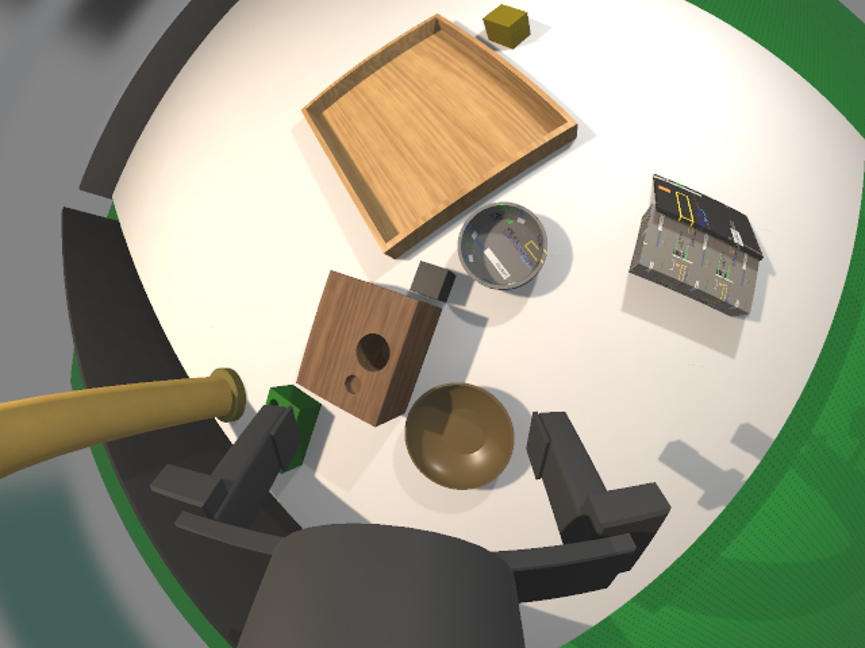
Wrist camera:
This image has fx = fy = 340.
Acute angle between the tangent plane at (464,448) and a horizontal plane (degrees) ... 2
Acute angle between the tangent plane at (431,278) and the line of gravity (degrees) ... 90
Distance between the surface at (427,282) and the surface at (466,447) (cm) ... 19
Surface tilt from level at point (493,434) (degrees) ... 25
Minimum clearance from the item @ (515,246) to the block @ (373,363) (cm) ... 5
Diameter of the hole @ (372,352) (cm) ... 4
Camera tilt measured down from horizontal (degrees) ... 71
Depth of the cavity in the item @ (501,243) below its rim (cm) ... 3
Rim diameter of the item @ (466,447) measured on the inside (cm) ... 11
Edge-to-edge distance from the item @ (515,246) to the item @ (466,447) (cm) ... 10
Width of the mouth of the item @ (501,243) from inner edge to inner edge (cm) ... 9
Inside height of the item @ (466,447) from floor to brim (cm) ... 3
